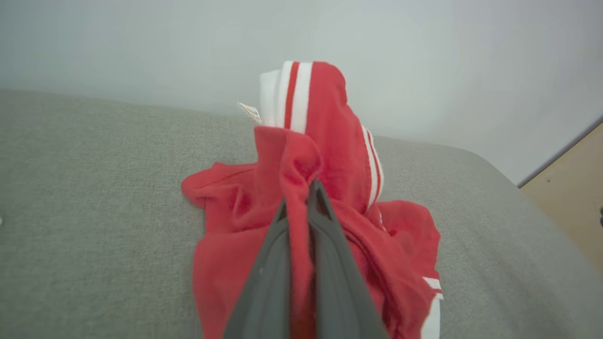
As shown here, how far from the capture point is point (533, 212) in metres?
0.393

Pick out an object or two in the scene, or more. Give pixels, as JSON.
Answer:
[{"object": "red garment", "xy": [329, 155]}]

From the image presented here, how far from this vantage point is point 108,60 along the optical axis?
340 millimetres

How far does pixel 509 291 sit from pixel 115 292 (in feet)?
1.133

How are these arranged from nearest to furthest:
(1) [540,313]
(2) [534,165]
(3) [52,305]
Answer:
1. (3) [52,305]
2. (1) [540,313]
3. (2) [534,165]

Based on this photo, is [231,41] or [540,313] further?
[231,41]

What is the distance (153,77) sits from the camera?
0.373 m

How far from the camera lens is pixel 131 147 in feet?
0.680

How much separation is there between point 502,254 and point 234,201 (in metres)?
0.318

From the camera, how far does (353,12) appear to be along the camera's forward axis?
38.8cm

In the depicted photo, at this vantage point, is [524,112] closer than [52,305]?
No

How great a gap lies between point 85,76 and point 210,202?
35.4 centimetres

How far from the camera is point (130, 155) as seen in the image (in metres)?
0.199

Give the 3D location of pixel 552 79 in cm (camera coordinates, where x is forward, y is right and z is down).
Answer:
(62.6, 74.2, -24.3)

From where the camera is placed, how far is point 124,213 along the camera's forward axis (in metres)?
0.159

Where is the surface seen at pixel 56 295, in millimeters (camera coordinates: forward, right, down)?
(114, -130, 71)

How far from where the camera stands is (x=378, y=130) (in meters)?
0.597

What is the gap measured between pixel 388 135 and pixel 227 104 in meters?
0.421
